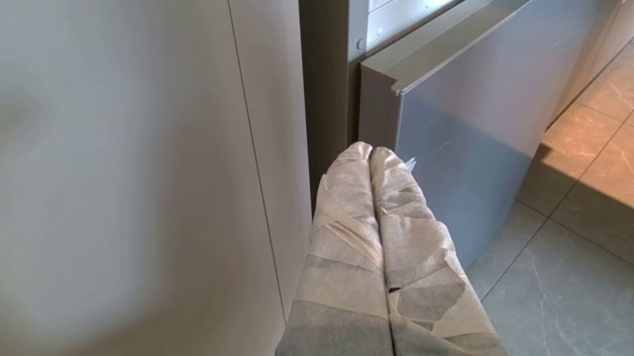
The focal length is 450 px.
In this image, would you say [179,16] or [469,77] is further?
[469,77]

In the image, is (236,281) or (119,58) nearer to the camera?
(119,58)

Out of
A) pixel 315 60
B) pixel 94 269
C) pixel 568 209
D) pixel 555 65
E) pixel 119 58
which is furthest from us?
pixel 568 209

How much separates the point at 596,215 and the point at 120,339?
4.216 feet

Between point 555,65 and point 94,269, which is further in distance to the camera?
point 555,65

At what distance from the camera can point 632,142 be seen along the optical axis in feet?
4.753

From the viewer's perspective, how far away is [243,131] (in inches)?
15.18

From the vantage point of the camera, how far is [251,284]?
530mm

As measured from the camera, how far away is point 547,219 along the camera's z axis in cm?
125.2

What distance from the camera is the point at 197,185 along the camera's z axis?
379mm

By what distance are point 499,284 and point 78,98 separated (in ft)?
3.574

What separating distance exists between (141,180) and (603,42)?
4.793ft

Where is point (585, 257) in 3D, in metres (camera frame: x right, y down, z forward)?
(0.705, 0.208, 1.166)

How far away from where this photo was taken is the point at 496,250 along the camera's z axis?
118.6 cm

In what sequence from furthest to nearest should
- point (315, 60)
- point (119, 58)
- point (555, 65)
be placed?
point (555, 65), point (315, 60), point (119, 58)

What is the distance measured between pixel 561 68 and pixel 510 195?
13.29 inches

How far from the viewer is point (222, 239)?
442 mm

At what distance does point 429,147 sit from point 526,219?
0.900m

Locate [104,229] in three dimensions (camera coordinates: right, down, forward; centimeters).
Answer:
(-15.4, 3.7, 33.1)

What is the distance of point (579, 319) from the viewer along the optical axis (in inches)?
41.44

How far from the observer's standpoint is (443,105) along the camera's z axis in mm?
463

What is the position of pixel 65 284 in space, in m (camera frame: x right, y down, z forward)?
(-0.182, 0.077, 0.330)

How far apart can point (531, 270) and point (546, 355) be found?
0.221 meters
